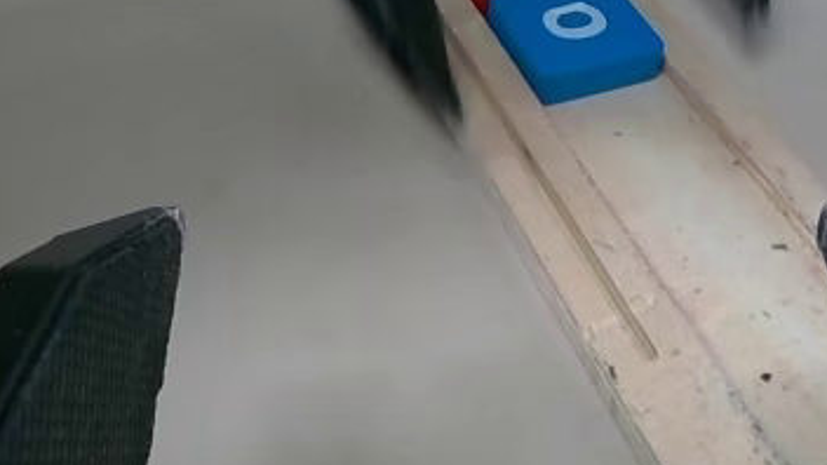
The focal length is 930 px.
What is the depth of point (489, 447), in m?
0.144
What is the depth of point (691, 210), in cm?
17.7
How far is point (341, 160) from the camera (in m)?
0.186
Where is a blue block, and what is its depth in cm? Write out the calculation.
Position in the image: (574, 34)
Edge pixels: (509, 52), (644, 19)
Size in the image = √((644 - 509)² + (52 - 19)²) = 139 px
Real size ≈ 3.2 cm
Distance from the camera = focal length · real size / size in the image = 930 · 3.2 / 139 = 21.4 cm
